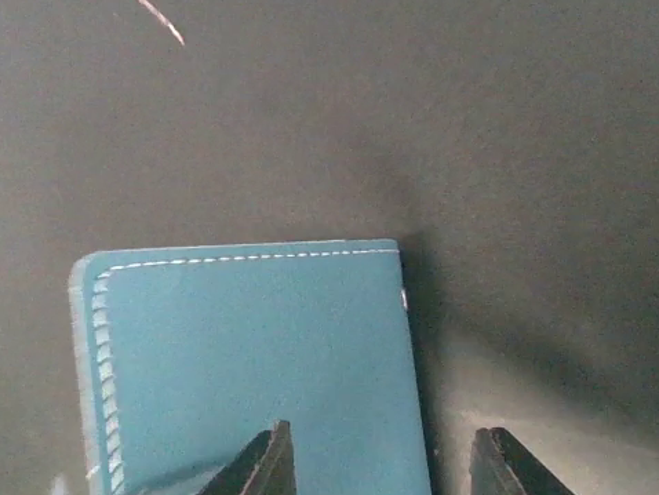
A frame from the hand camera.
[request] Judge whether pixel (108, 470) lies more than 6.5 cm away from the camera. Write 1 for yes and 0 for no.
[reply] 1
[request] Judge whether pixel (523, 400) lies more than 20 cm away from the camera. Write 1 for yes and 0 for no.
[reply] 0
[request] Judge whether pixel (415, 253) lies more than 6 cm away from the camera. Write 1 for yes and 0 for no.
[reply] 1
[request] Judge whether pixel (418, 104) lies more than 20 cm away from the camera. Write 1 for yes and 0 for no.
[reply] 0
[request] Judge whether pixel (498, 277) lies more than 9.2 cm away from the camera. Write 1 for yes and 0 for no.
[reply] 1
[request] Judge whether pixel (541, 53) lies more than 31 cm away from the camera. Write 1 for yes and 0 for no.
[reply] 0
